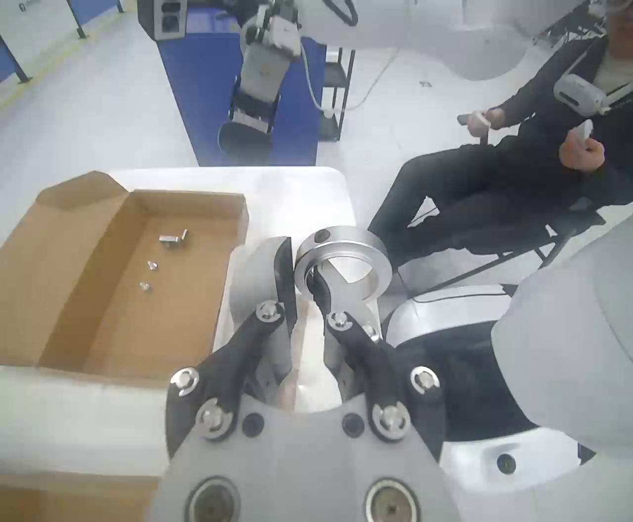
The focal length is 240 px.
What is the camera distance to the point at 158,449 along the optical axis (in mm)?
284

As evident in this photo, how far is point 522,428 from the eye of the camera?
601 mm

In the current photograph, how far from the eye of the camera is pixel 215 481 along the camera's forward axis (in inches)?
1.88

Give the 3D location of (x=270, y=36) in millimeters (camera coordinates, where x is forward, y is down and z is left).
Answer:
(195, -195, 31)

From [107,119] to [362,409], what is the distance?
2.80m

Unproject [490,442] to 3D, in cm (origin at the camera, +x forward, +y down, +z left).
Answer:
(61.2, 50.8, -51.4)

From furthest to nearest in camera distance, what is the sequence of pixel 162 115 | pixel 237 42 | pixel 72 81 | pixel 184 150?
1. pixel 72 81
2. pixel 162 115
3. pixel 184 150
4. pixel 237 42

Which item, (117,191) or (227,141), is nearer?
(227,141)

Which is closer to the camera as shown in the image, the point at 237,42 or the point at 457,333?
the point at 457,333

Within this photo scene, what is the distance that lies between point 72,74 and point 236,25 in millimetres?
3136

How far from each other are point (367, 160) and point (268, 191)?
1.50 metres

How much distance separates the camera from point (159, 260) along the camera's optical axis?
424 millimetres

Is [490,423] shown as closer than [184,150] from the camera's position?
Yes

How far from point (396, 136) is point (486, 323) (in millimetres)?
1786

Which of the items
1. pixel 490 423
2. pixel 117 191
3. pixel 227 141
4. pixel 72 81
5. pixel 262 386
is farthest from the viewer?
pixel 72 81

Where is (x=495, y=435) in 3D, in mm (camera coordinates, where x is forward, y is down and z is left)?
(603, 481, -521)

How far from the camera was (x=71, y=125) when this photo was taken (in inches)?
72.66

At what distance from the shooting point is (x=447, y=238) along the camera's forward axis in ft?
2.71

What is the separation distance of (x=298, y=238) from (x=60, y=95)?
3412mm

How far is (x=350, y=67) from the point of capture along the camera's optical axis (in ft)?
5.06

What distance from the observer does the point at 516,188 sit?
0.73m

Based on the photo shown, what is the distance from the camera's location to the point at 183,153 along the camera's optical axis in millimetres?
1662

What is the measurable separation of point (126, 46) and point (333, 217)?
4.26 m
